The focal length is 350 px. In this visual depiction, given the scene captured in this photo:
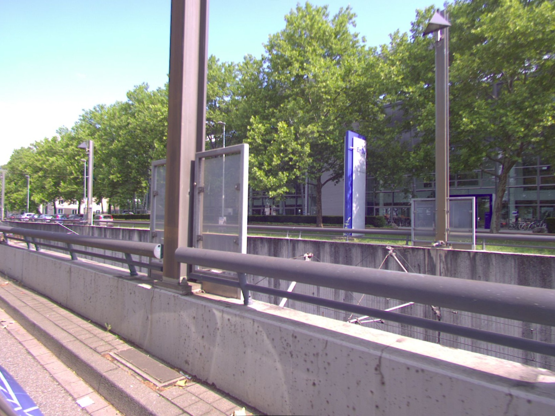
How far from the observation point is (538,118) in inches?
584

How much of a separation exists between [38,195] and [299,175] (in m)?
76.6

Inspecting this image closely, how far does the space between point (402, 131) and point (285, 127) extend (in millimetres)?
20498

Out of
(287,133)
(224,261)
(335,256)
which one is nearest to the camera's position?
(287,133)

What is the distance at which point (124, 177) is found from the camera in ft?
148

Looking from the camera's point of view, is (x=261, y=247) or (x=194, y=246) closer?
(x=261, y=247)

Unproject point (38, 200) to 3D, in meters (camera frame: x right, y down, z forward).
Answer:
(-43.15, -1.35, 62.45)

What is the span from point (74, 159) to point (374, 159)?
52758 mm

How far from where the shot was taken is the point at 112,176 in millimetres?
44908

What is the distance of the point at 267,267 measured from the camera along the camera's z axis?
13.0m

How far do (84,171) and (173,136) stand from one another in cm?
2765

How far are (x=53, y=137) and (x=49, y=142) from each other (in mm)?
1343

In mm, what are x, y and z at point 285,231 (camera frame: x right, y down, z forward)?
(63, 171, 2579)

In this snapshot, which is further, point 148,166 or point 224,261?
point 148,166

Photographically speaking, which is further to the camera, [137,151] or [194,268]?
[137,151]

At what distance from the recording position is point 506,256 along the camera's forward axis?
797 centimetres

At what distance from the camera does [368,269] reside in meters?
10.2

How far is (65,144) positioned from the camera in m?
65.1

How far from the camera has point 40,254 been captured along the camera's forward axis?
6.18m

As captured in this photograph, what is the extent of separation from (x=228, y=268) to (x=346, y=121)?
12891 millimetres

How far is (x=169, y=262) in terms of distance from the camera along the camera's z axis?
17493 mm

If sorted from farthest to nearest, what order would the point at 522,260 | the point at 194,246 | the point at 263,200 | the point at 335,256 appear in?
the point at 194,246 → the point at 335,256 → the point at 522,260 → the point at 263,200

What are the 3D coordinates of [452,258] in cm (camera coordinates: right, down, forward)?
(441, 124, 871)
